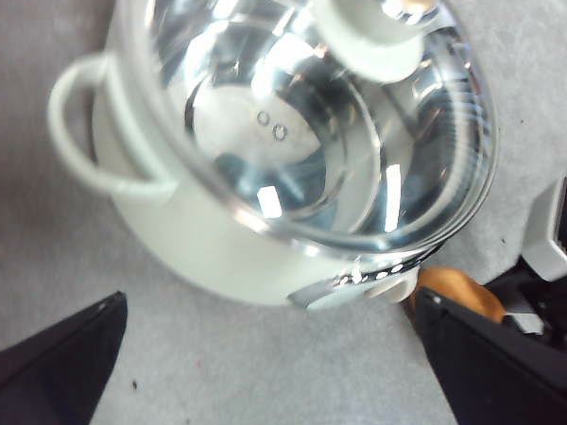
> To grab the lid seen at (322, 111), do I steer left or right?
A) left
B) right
B
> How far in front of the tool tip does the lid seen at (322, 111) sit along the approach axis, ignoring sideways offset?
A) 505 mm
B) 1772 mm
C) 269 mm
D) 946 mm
C
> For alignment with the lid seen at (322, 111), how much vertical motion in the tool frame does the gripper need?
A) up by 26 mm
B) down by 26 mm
A
